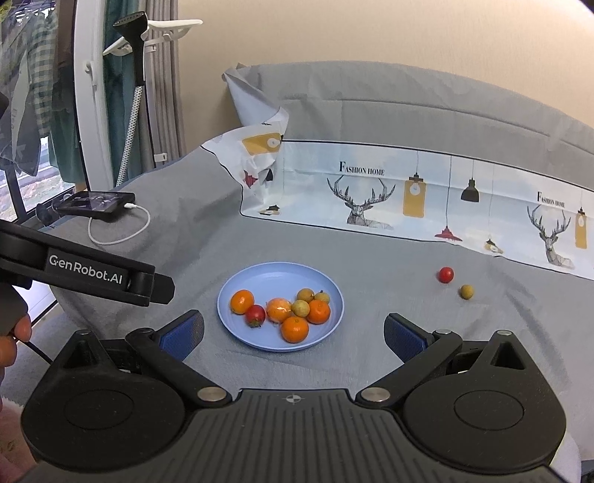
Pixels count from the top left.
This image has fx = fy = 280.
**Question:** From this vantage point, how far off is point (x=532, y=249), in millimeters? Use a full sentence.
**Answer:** The distance from the camera to point (x=532, y=249) is 565 mm.

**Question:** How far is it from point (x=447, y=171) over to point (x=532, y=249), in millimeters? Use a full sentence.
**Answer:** Point (x=447, y=171) and point (x=532, y=249) are 336 mm apart.

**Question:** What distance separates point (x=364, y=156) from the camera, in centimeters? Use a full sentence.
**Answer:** Point (x=364, y=156) has a depth from the camera of 71.4 cm.

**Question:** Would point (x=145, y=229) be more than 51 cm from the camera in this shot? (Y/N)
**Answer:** N

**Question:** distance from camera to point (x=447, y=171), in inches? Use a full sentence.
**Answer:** Along the camera's viewing axis, point (x=447, y=171) is 25.6 in out.

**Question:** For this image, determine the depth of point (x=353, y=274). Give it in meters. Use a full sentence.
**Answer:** The distance from the camera to point (x=353, y=274) is 0.522 m.

